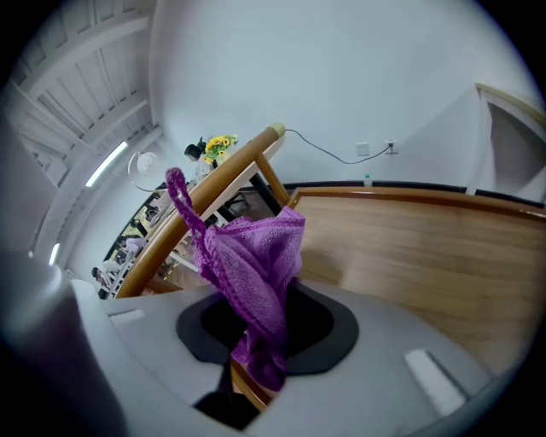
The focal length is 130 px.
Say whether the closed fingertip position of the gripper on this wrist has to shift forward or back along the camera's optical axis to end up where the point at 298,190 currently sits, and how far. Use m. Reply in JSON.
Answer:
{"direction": "forward", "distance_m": 0.134}

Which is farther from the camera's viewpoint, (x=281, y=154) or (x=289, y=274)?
(x=281, y=154)

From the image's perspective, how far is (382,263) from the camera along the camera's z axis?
10.8cm

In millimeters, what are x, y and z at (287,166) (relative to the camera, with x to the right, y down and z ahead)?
(141, -510, 1282)

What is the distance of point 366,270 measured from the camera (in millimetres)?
114

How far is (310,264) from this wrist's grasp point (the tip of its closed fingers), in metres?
0.072

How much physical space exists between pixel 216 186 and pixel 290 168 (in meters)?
1.246

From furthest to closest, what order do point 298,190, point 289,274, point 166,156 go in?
point 166,156 → point 298,190 → point 289,274

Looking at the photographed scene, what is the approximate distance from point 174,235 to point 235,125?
1465 millimetres

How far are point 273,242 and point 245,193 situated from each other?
236.8 centimetres

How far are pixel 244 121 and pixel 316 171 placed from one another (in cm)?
85.7

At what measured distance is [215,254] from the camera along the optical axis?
66 mm

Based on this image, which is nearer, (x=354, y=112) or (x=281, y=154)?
(x=354, y=112)

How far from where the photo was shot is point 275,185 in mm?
217

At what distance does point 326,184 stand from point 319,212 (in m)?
1.102

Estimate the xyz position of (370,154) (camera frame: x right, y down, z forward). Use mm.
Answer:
(682, -435, 725)

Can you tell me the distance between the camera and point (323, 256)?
15.1cm

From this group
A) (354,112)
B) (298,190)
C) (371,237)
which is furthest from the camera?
(354,112)

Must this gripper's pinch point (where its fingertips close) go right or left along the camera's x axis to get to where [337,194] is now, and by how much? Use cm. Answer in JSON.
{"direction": "right", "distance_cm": 10.9}

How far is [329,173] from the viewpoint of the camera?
1.062 meters

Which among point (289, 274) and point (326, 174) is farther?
point (326, 174)

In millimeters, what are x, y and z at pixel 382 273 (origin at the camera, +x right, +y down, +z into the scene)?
(113, 60, 103)

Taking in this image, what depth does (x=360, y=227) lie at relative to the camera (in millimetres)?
146

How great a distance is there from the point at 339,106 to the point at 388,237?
0.905 meters

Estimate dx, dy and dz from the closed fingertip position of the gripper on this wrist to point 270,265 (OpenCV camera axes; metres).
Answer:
(0.005, -0.018, -0.020)

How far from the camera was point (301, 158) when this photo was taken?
1.102m

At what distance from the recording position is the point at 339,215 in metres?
0.174
